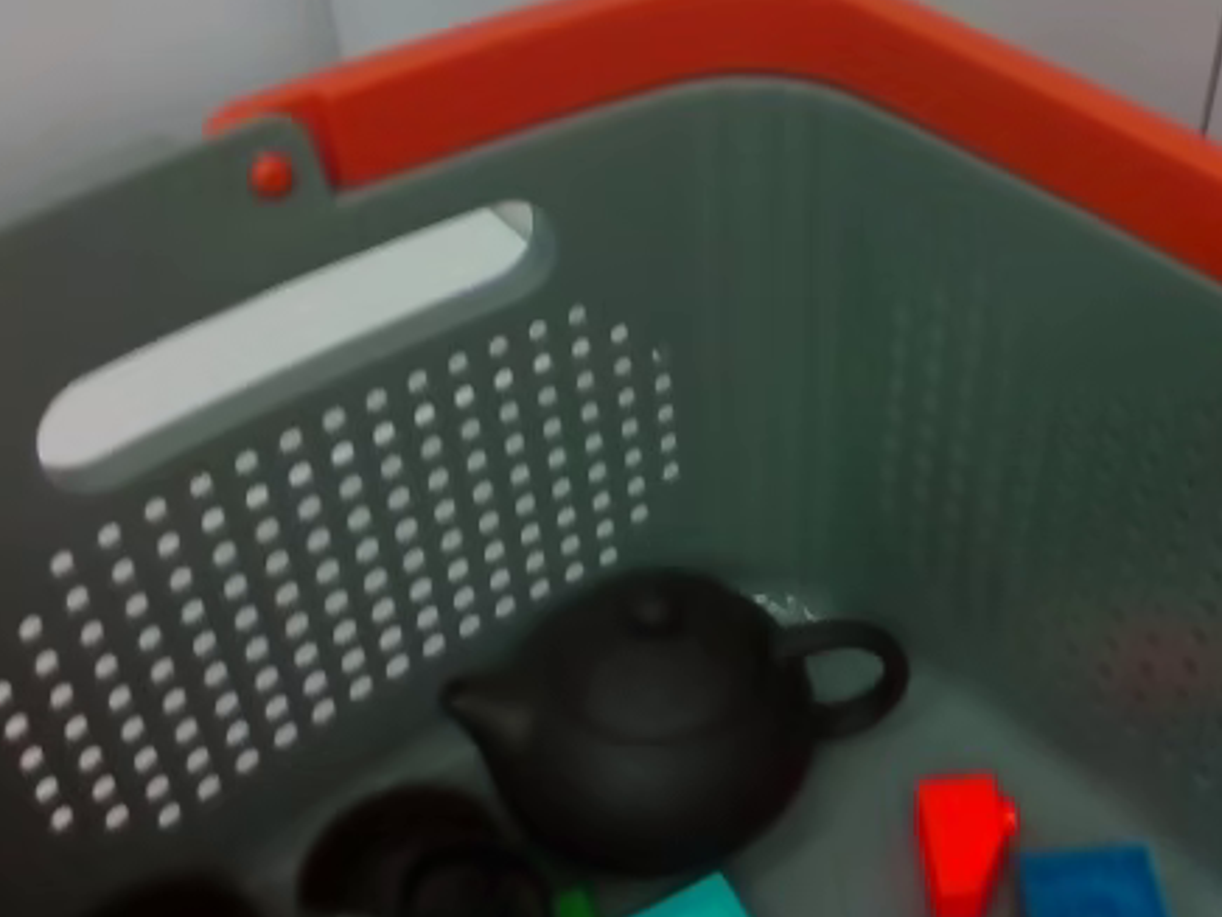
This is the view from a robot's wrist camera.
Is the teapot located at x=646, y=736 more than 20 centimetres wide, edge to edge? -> no
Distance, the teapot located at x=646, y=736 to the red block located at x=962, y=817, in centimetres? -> The distance separating the teapot located at x=646, y=736 and the red block located at x=962, y=817 is roughly 8.1 centimetres.
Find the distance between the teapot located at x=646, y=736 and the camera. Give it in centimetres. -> From where the picture was taken, the teapot located at x=646, y=736 is about 39.2 centimetres away.
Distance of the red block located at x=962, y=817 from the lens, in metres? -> The camera sees the red block located at x=962, y=817 at a depth of 0.412 metres.
